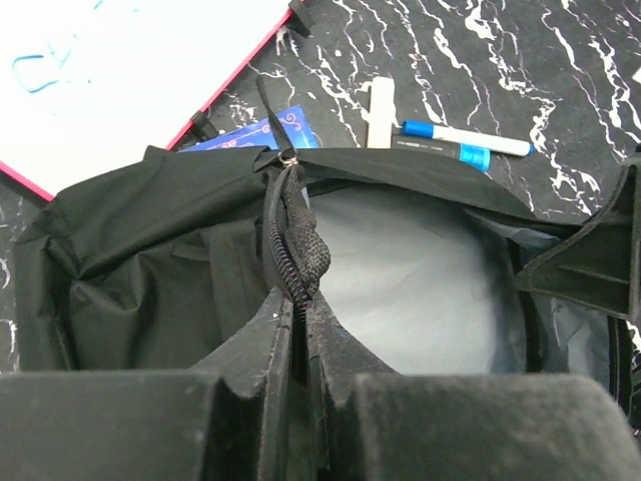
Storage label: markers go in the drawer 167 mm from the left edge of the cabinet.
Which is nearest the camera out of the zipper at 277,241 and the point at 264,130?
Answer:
zipper
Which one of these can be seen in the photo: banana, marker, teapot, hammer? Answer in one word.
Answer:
Marker
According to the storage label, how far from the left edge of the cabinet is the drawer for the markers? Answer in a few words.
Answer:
167 mm
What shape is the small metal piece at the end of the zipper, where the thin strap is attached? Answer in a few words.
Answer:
A round ring
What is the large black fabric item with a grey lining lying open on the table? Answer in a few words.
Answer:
A bag or pouch
